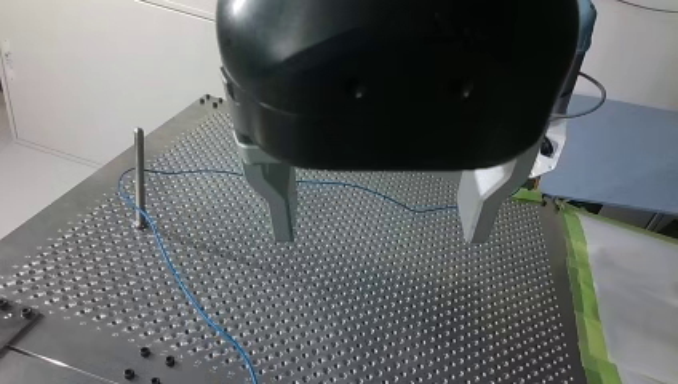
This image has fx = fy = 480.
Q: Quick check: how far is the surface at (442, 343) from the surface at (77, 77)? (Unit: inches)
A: 64.5 inches
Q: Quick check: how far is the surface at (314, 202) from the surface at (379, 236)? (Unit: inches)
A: 5.2 inches
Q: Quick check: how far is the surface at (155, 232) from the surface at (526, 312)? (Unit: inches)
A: 22.1 inches
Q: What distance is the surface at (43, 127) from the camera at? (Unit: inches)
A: 73.5 inches
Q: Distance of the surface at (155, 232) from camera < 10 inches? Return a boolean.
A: False
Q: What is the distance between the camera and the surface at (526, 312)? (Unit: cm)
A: 73.6 centimetres
